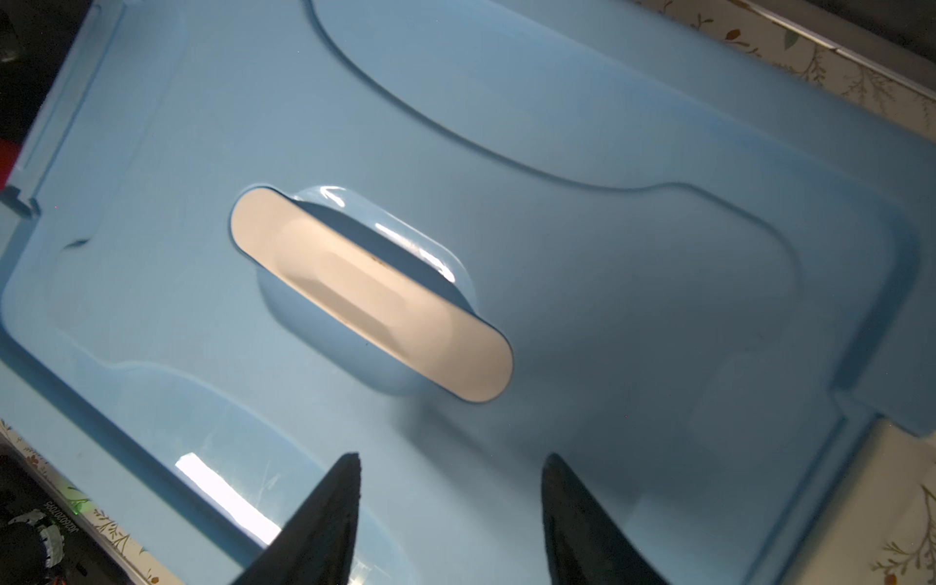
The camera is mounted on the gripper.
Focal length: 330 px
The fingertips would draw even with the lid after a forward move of 4 cm.
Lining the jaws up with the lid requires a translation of 5 cm right and 6 cm up.
